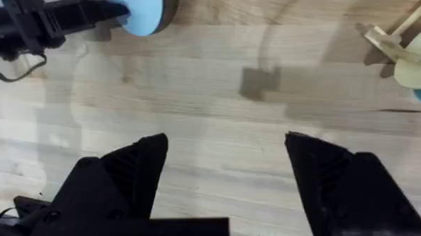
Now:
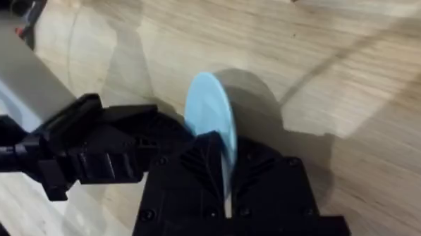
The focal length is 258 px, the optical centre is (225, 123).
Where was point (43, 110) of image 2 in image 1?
out of view
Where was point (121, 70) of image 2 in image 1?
out of view
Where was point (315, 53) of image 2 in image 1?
out of view
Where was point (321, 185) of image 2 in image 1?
out of view
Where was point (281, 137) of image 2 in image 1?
out of view
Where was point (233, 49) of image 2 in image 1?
out of view
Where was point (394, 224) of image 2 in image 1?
out of view
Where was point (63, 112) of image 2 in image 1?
out of view
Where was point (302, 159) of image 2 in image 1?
out of view
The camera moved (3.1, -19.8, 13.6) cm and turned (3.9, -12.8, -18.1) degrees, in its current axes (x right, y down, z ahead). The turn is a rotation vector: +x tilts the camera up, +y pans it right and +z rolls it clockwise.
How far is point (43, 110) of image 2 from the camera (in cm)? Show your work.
Same point in image 1: out of view, so can't triangulate
Estimated depth ≈ 21.5 cm
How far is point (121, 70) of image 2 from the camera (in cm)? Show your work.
Same point in image 1: out of view, so can't triangulate
Estimated depth ≈ 31.9 cm
